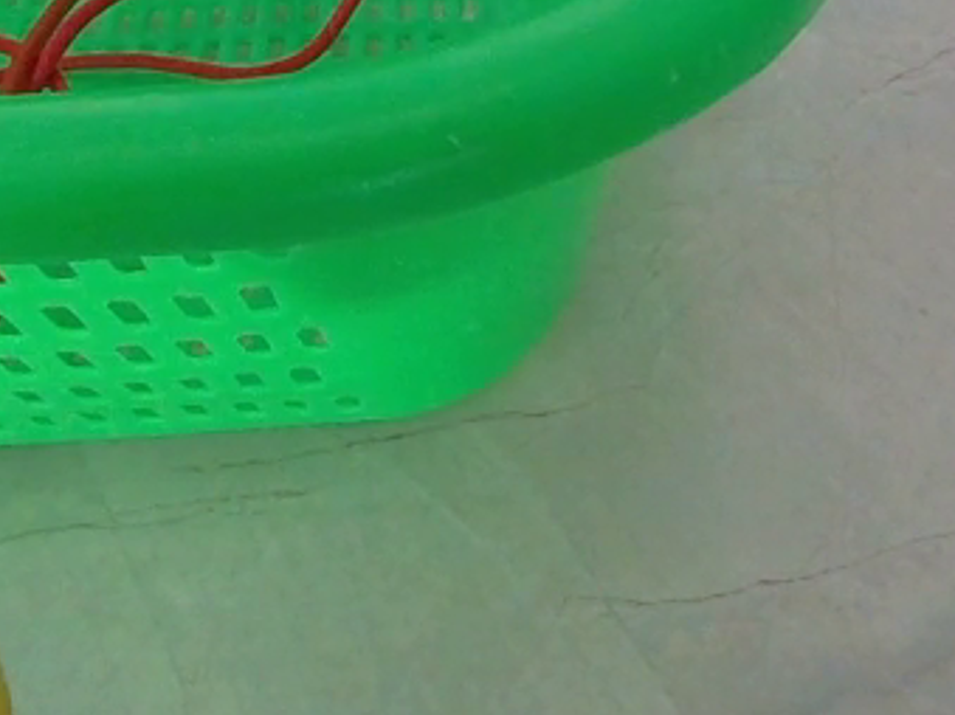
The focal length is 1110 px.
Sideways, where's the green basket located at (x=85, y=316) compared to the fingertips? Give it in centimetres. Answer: 5.3 to the left
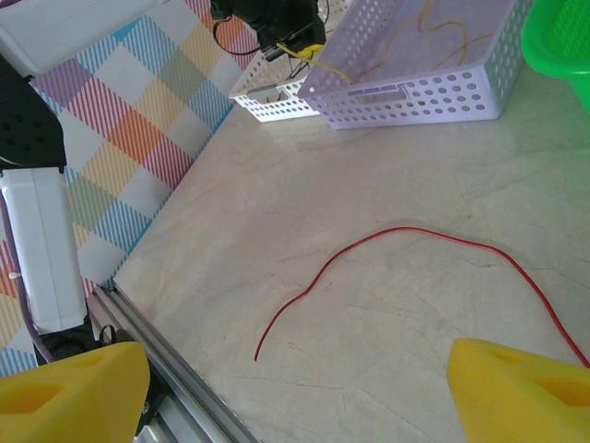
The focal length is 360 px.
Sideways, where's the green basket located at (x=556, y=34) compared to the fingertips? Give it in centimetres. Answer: 21.2 to the right
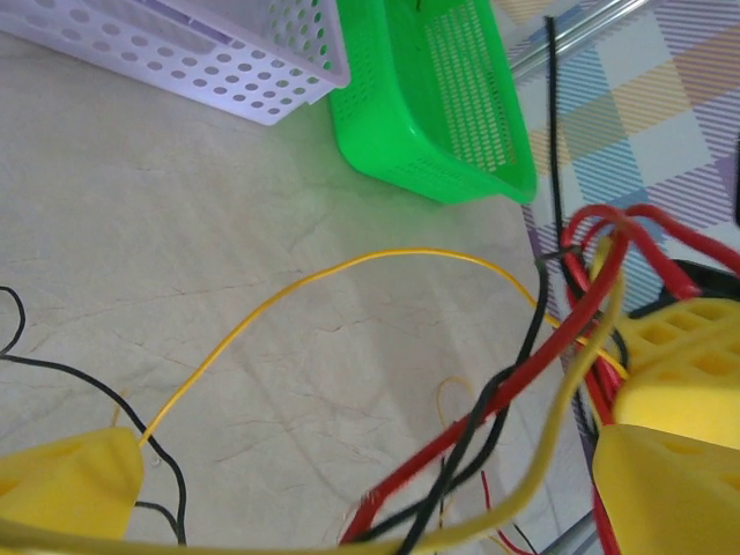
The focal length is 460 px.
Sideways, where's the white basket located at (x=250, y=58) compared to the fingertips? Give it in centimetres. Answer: 6.9 to the left
